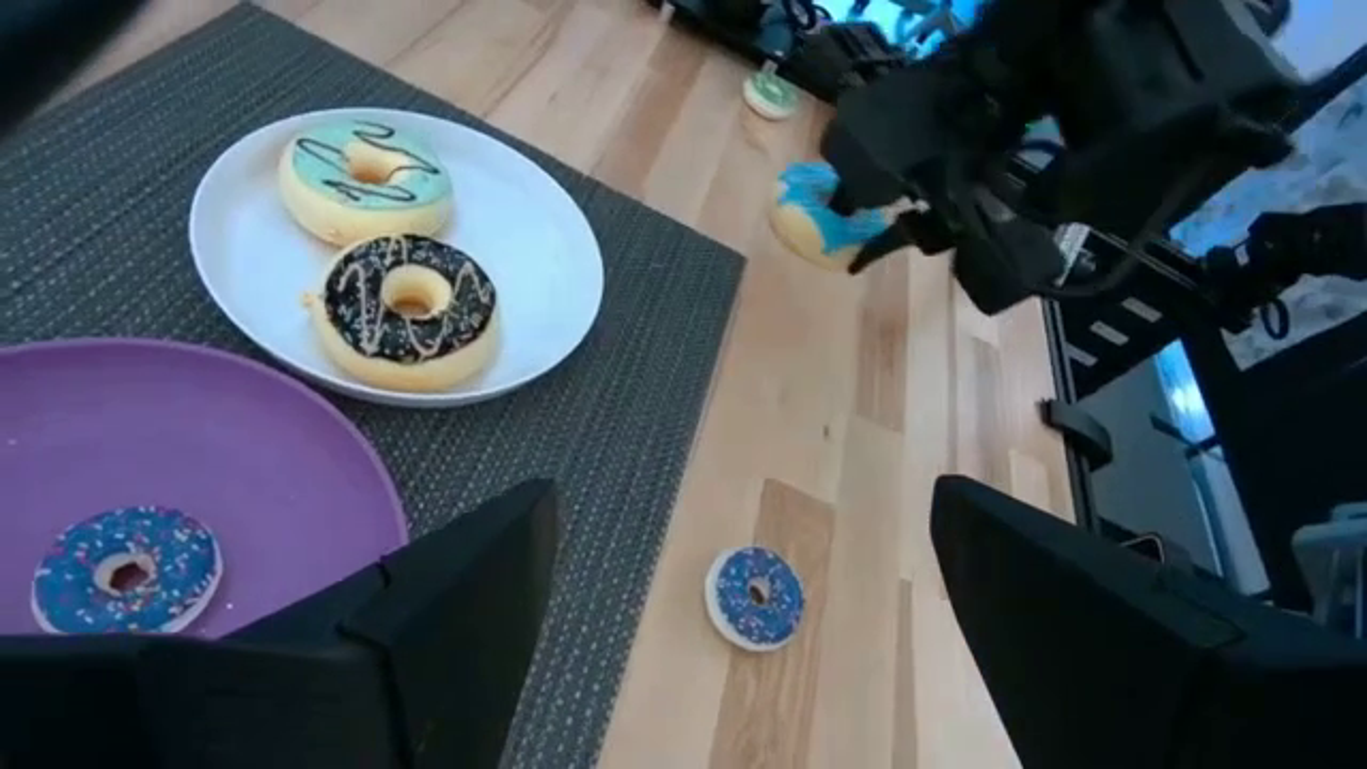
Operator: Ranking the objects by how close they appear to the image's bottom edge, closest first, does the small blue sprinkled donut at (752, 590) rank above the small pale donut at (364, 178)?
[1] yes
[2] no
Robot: [1] yes
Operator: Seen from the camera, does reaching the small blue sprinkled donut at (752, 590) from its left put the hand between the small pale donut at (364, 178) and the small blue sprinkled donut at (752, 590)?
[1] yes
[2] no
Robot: [1] yes
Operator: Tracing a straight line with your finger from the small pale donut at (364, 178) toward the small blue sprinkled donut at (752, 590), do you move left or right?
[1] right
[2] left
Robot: [1] right
